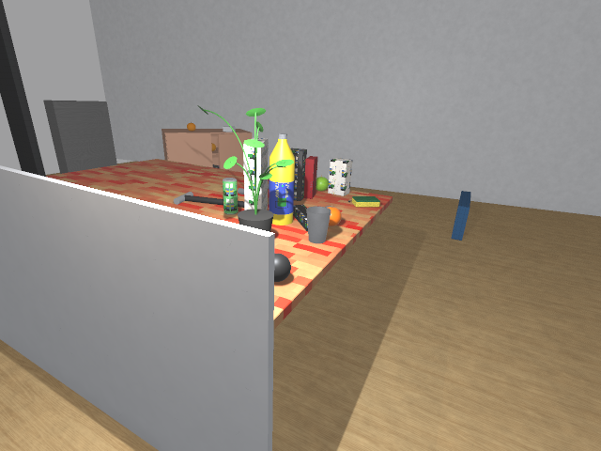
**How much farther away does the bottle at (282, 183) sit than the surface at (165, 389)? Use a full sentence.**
The bottle at (282, 183) is more remote from the camera than the surface at (165, 389) by 0.21 m.

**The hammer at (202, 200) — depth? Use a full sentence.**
From the viewpoint of this photo, the hammer at (202, 200) is 1.33 m away.

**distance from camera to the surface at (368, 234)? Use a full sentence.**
From the lens, the surface at (368, 234) is about 2.78 m away.

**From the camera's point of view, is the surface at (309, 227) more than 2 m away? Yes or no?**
no

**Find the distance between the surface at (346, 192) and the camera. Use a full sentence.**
The camera sees the surface at (346, 192) at a depth of 1.56 m.

